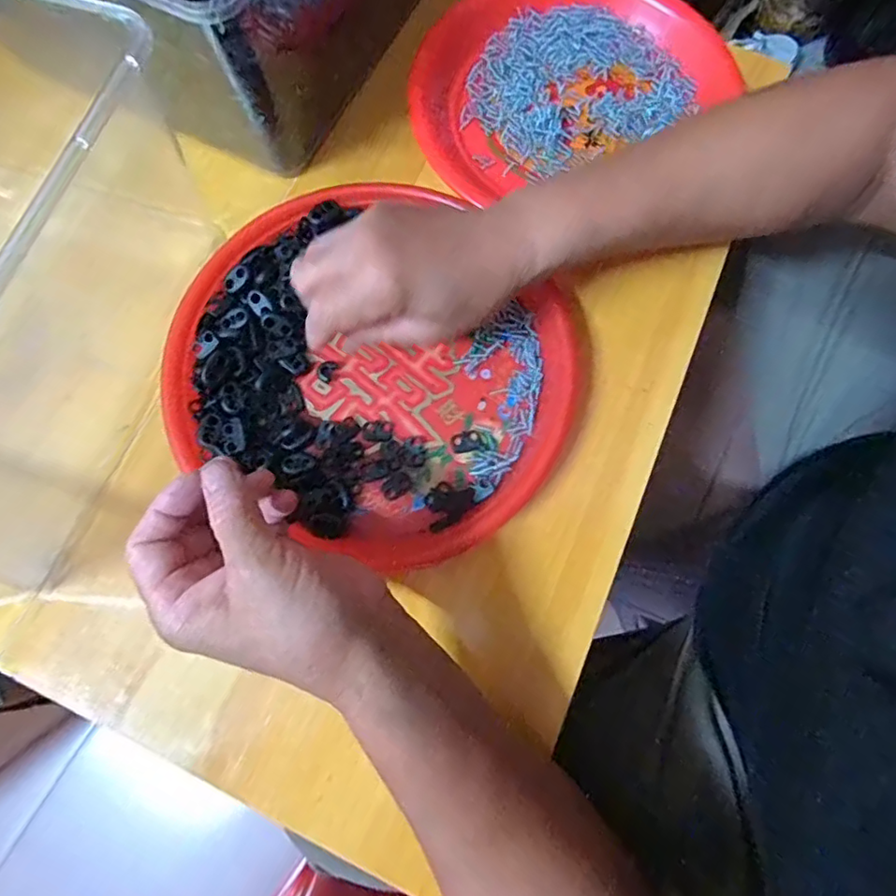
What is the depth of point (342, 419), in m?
0.32
